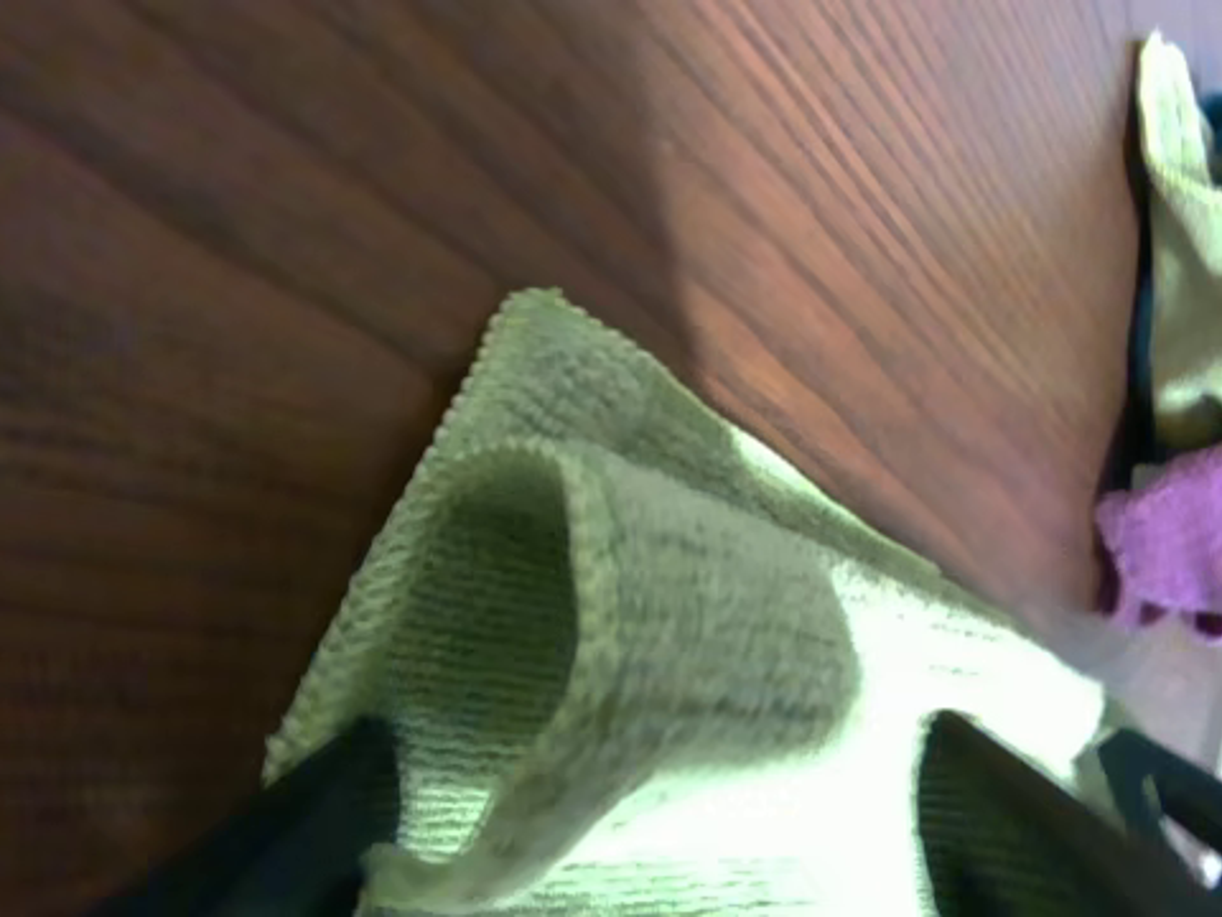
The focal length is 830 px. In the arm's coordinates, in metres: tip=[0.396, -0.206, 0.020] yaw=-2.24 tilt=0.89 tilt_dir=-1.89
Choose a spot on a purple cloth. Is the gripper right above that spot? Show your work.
Purple cloth: pixel (1215, 538)
Where the gripper would land: (518, 697)
Gap right in the image ~ 0.322 m
Gap up in the image ~ -0.037 m, ignoring height (the point only appears above the landing spot because of the viewpoint)
Image right, in the arm's axes = (cos(yaw), sin(yaw)) = (cos(-2.24), sin(-2.24)) = (-0.620, -0.784)
Image up, in the arm's axes = (-sin(yaw), cos(yaw)) = (0.784, -0.620)
Move = gap right * image right + gap up * image up = 0.322 * (-0.620, -0.784) + (-0.037) * (0.784, -0.620) = (-0.229, -0.230) m
Target = tip + move = (0.396, -0.206) + (-0.229, -0.230) = (0.167, -0.436) m
Length of the move = sqrt((-0.229)**2 + (-0.230)**2) = 0.325 m
Lined up (within 0.02 m)? 0.325 >= 0.02, so no
